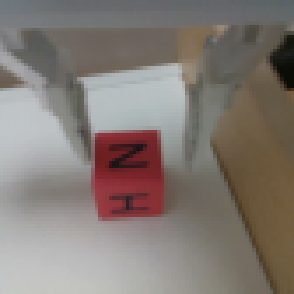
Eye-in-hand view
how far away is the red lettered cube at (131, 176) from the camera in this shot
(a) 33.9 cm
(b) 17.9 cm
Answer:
b
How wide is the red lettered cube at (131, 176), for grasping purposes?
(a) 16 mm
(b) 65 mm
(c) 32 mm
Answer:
c
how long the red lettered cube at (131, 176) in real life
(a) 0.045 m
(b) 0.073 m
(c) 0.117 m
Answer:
a
